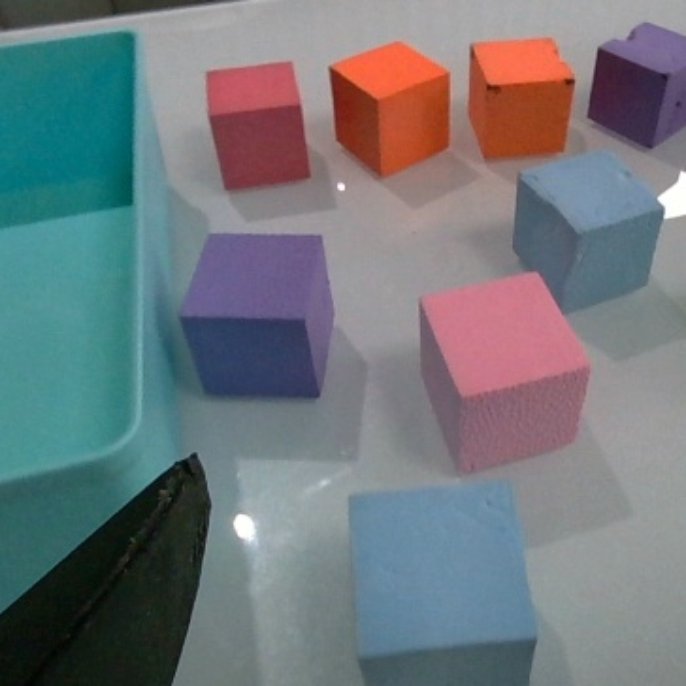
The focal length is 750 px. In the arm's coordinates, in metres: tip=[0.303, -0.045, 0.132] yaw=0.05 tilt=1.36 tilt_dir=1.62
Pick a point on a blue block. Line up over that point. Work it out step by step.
Blue block: pixel (447, 622)
Going straight down, the gripper lands: below the picture
Error right in the picture ≈ 0.003 m
Error up in the picture ≈ 0.046 m
Picture right, in the arm's axes = (cos(yaw), sin(yaw)) = (cos(0.05), sin(0.05)) = (0.999, 0.050)
Picture up, in the arm's axes = (-sin(yaw), cos(yaw)) = (-0.050, 0.999)
Move = error right × picture right + error up × picture up = 0.003 × (0.999, 0.050) + 0.046 × (-0.050, 0.999) = (0.001, 0.046) m
Goal = tip + move = (0.303, -0.045) + (0.001, 0.046) = (0.304, 0.001) m
Distance to move = √(0.001² + 0.046²) = 0.046 m
Lined up before the move (within 0.02 m)? 0.046 ≥ 0.02, so no
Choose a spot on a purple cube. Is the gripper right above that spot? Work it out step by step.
Purple cube: pixel (259, 315)
Going straight down, the gripper lands: below the picture
Error right in the picture ≈ -0.079 m
Error up in the picture ≈ 0.182 m
Picture right, in the arm's axes = (cos(yaw), sin(yaw)) = (cos(0.05), sin(0.05)) = (0.999, 0.050)
Picture up, in the arm's axes = (-sin(yaw), cos(yaw)) = (-0.050, 0.999)
Move = error right × picture right + error up × picture up = -0.079 × (0.999, 0.050) + 0.182 × (-0.050, 0.999) = (-0.088, 0.178) m
Goal = tip + move = (0.303, -0.045) + (-0.088, 0.178) = (0.215, 0.133) m
Distance to move = √((-0.088)² + 0.178²) = 0.199 m
Lined up (within 0.02 m)? 0.199 ≥ 0.02, so no
